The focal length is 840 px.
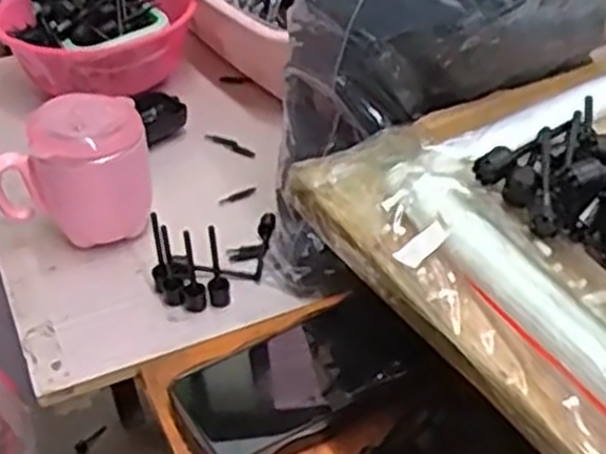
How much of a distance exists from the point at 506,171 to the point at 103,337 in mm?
290

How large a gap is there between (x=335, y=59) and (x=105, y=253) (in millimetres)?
233

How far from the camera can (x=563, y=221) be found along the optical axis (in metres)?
0.369

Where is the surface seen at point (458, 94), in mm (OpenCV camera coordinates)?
(90, -77, 494)

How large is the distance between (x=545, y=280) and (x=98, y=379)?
29.5cm

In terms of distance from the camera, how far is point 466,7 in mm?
456

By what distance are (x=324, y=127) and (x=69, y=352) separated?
0.719ft

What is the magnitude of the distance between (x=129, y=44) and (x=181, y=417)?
0.374m

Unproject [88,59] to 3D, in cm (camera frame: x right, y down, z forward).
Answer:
(-18.6, -14.6, 71.9)

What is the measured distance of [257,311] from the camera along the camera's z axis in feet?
1.832

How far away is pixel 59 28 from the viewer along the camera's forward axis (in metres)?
0.735

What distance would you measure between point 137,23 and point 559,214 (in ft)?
1.627

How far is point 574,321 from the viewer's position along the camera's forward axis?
0.324m

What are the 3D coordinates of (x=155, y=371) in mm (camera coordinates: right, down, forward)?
(-90, 88, 507)

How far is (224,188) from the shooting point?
0.656m

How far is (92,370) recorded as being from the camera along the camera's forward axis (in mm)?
523

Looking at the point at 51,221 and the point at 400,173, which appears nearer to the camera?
the point at 400,173

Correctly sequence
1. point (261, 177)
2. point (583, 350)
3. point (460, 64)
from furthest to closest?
point (261, 177) > point (460, 64) > point (583, 350)

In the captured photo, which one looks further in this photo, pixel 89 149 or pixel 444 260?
pixel 89 149

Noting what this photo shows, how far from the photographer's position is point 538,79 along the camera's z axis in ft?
1.648

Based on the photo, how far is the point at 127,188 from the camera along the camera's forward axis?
1.914 feet

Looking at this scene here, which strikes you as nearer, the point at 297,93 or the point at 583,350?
the point at 583,350

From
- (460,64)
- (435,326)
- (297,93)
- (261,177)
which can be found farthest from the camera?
(261,177)
